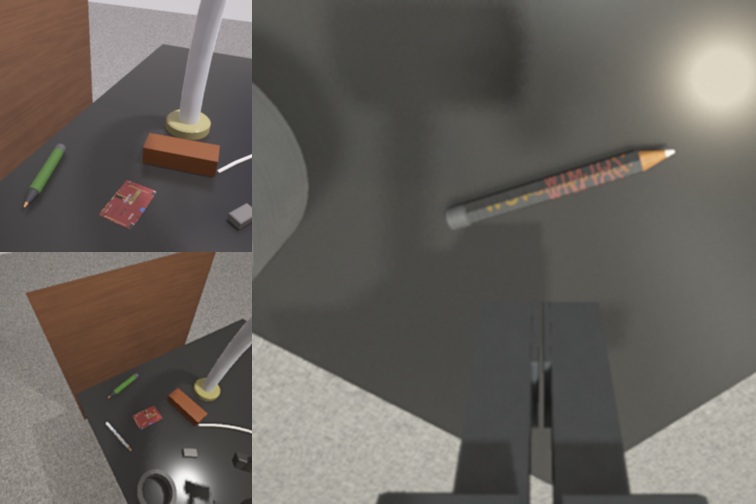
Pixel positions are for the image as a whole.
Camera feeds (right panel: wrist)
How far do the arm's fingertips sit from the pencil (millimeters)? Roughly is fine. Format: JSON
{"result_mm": 79}
